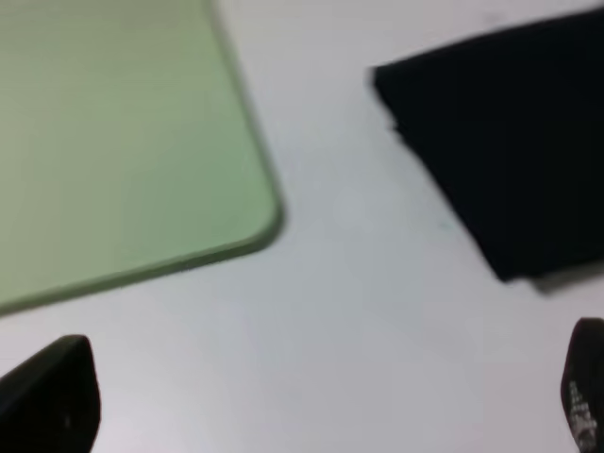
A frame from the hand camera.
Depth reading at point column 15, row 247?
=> 426 millimeters
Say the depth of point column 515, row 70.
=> 469 millimeters
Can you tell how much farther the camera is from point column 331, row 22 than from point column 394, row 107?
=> 80 millimeters
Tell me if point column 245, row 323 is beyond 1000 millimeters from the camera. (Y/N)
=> N
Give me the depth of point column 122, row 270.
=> 409 millimeters
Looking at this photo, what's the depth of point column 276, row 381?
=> 365 millimeters
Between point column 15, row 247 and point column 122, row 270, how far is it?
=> 86 millimeters
